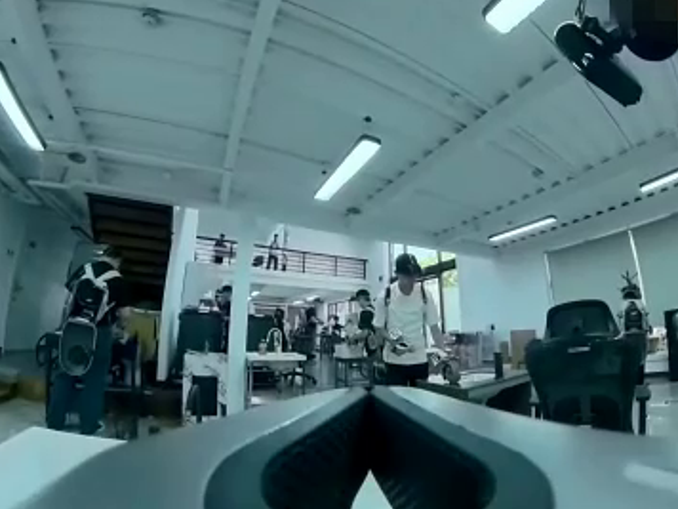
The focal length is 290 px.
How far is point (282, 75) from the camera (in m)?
1.979
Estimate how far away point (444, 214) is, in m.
4.619
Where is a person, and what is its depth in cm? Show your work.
Location: (406, 319)
Endpoints: (376, 320), (435, 320)
Span in pixels = 435 - 376 = 59 px
Physical span ≈ 47.9 cm
Depth = focal length × physical span / span in pixels = 290 × 47.9 / 59 = 235.4 cm
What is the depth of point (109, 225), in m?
3.476
